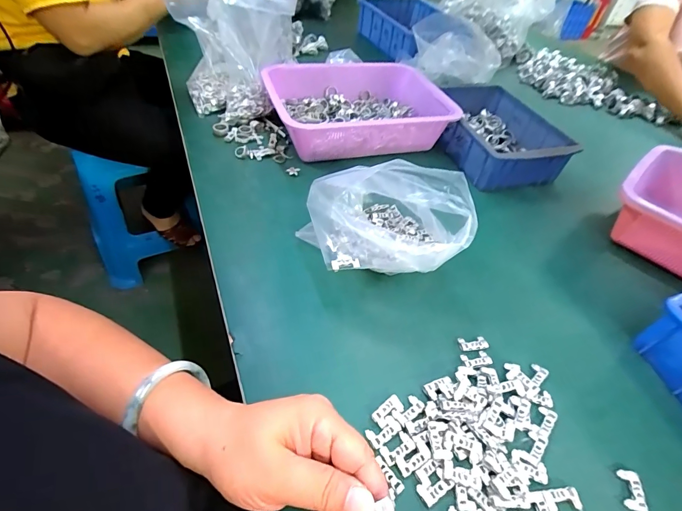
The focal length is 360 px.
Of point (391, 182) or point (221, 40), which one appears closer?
point (391, 182)

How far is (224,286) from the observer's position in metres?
0.42

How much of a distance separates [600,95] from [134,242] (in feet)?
4.40

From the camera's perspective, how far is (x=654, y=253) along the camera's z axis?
0.48 metres

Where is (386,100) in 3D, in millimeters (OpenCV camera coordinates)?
(90, -308, 724)

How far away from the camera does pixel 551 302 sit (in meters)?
0.45

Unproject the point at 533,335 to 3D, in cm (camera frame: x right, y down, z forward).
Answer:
(21.7, 9.0, 41.0)

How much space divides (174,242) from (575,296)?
1091 millimetres

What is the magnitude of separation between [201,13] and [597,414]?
30.00 inches

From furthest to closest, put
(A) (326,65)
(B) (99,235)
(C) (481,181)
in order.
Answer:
(B) (99,235) → (A) (326,65) → (C) (481,181)

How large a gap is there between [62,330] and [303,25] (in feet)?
3.21

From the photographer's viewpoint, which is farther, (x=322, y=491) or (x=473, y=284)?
(x=473, y=284)

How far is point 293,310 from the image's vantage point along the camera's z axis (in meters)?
0.39

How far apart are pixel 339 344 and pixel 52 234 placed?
1.44m

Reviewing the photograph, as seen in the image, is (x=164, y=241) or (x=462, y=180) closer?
(x=462, y=180)

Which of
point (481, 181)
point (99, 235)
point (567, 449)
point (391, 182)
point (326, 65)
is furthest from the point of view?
point (99, 235)

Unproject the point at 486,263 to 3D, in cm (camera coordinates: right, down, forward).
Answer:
(19.3, 1.1, 48.2)

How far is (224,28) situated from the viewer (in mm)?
582

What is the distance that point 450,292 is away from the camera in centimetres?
43.9

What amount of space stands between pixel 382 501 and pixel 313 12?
1.25 metres

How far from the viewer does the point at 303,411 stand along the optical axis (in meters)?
0.21

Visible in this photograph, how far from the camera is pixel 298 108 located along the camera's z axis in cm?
62.9

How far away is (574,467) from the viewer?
318mm
